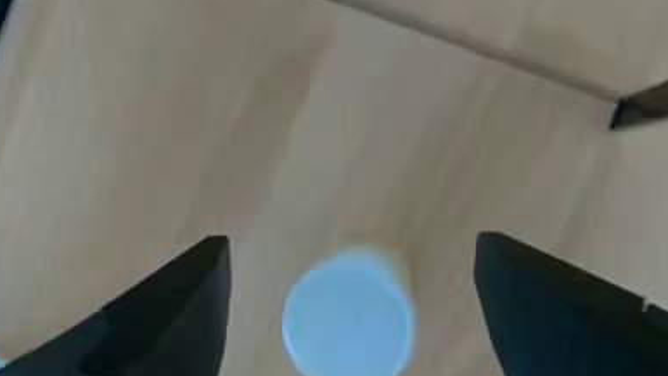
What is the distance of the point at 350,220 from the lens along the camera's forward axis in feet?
0.559

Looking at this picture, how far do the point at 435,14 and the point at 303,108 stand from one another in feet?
0.235

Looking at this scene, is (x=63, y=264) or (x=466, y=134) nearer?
(x=466, y=134)

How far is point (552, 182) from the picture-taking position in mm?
162

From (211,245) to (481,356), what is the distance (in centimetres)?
10.2

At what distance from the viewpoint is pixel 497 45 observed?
0.204m

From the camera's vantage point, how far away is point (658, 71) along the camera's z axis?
7.73 inches

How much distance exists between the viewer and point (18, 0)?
189mm

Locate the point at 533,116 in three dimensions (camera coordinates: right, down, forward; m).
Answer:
(0.057, -0.020, 0.162)

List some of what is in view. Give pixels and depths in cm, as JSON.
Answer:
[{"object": "shelf", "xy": [208, 115], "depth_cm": 17.7}]

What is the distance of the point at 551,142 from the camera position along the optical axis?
16.1 centimetres

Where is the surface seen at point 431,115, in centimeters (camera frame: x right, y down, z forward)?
(2.9, -2.2, 16.6)

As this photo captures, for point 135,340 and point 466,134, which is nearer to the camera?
point 135,340

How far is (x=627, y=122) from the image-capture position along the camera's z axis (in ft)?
0.503

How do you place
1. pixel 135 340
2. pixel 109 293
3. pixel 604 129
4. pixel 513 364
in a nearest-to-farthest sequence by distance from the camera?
pixel 135 340 → pixel 513 364 → pixel 604 129 → pixel 109 293

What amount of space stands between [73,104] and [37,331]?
0.258ft

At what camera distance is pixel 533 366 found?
0.293ft

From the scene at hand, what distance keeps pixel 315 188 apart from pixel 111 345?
0.367 feet
